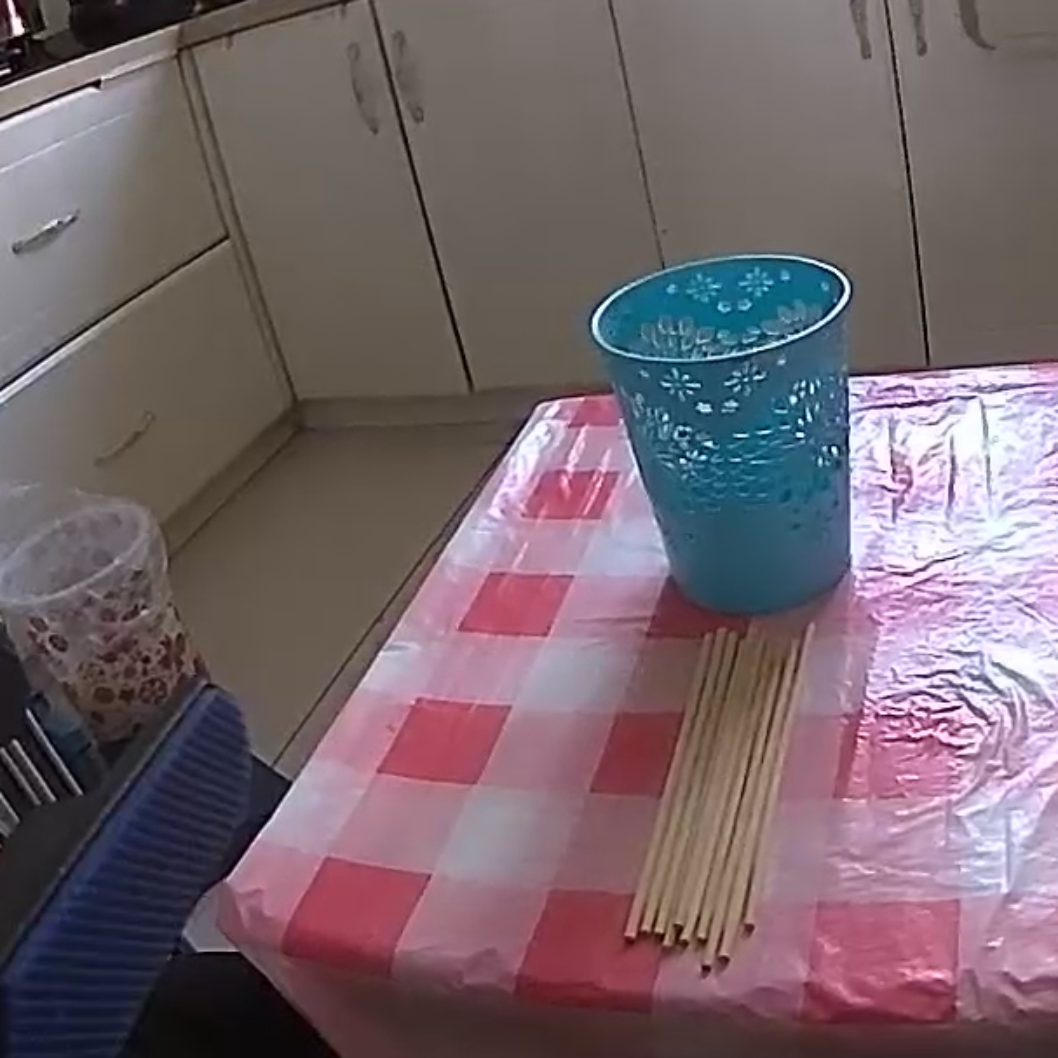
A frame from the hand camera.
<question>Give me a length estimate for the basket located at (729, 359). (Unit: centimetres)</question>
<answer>19.6 cm</answer>
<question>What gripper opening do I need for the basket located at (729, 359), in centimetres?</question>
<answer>10.9 cm</answer>
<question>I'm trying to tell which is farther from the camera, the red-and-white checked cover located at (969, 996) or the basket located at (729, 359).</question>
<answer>the basket</answer>
